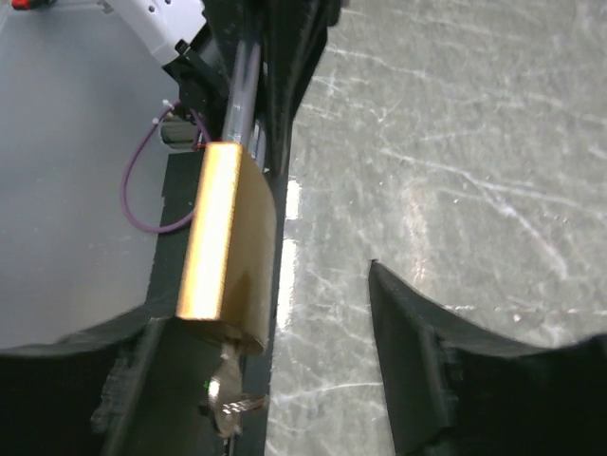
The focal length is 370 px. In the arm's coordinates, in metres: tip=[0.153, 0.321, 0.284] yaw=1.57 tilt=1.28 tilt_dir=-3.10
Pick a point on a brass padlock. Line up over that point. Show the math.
Brass padlock: pixel (226, 280)
Spot straight below the gripper: (297, 272)
Offset right in the picture ~ -0.005 m
Offset up in the picture ~ -0.021 m
Picture right, in the arm's axes = (cos(yaw), sin(yaw)) = (cos(1.57), sin(1.57)) = (0.001, 1.000)
Picture up, in the arm's axes = (-sin(yaw), cos(yaw)) = (-1.000, 0.001)
Move = offset right * picture right + offset up * picture up = -0.005 * (0.001, 1.000) + (-0.021) * (-1.000, 0.001) = (0.021, -0.005) m
New position = tip + move = (0.153, 0.321) + (0.021, -0.005) = (0.174, 0.316) m
Length of the move = sqrt(0.021**2 + (-0.005)**2) = 0.022 m
Lined up before the move (within 0.02 m)? 0.022 >= 0.02, so no
